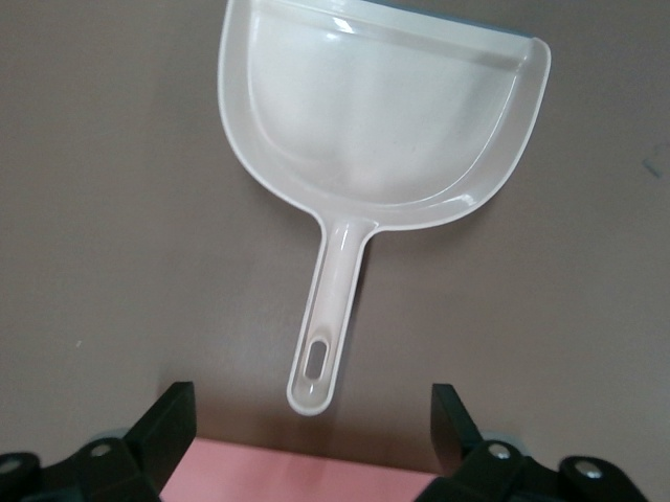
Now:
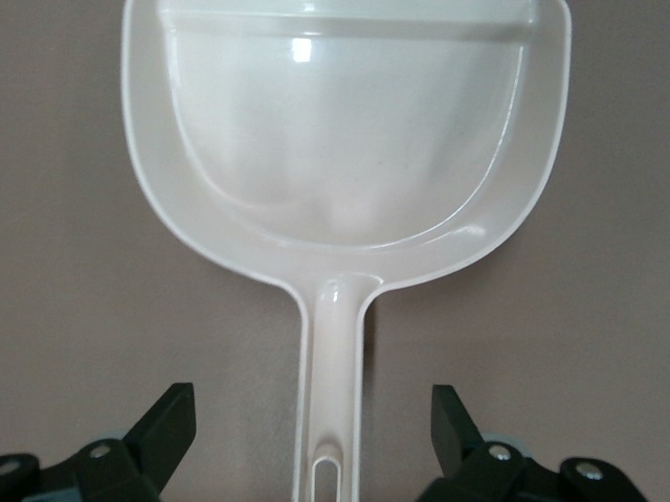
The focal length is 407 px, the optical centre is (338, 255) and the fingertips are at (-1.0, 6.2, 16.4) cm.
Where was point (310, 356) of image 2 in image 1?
[321, 268]
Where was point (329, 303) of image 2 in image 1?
[340, 236]
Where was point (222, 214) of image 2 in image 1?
[270, 159]
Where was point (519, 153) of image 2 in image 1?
[498, 153]
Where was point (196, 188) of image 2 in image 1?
[254, 135]
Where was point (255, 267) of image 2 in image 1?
[294, 198]
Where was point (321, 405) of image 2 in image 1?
[323, 304]
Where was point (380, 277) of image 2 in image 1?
[379, 223]
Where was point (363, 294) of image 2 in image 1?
[366, 231]
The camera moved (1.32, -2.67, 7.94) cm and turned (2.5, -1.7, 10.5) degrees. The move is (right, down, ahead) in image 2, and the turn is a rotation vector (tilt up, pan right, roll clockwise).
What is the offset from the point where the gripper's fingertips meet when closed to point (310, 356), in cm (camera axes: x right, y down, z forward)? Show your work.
In image 1: (321, 268)
Lens distortion: small
Without the rotation = (321, 268) rotated by (-2.5, 1.7, -10.5) degrees = (337, 287)
Shift in y = 287 - 356 = -69 px
Pixels from centre = 287 - 255 = 32 px
Depth = (focal length * move down - pixels from centre * move ahead) / shift = (407 * (-2.67) - 32 * 7.94) / (-69) = (-1086.69 - 254.08) / (-69) = -1340.77 / (-69) = 19.4 cm
Right of the camera = (x - centre x) * depth / focal length = (310 - 338) * 19.4 / 407 = -1.3 cm
Down from the camera = (y - centre y) * depth / focal length = (356 - 255) * 19.4 / 407 = 4.8 cm
From the fingertips = (right, down, depth) - fingertips = (-1.3, 4.8, 19.4) - (-1.0, 6.2, 16.4) = (-0.3, -1.4, 3.0) cm
Between the fingers? no
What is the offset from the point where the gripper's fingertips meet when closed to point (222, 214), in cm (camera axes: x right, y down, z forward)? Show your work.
In image 1: (270, 159)
Lens distortion: small
Without the rotation = (270, 159) rotated by (-2.5, 1.7, -10.5) degrees = (268, 191)
Shift in x = 268 - 222 = 46 px
Pixels from centre = 268 - 338 = -70 px
Depth = (focal length * move right - pixels from centre * move ahead) / shift = (407 * 1.32 - (-70) * 7.94) / 46 = (537.24 - (-555.8)) / 46 = 1093.04 / 46 = 23.8 cm
Right of the camera = (x - centre x) * depth / focal length = (222 - 338) * 23.8 / 407 = -6.8 cm
Down from the camera = (y - centre y) * depth / focal length = (214 - 255) * 23.8 / 407 = -2.4 cm
From the fingertips = (right, down, depth) - fingertips = (-6.8, -2.4, 23.8) - (-1.0, 6.2, 16.4) = (-5.8, -8.6, 7.4) cm
Between the fingers? no
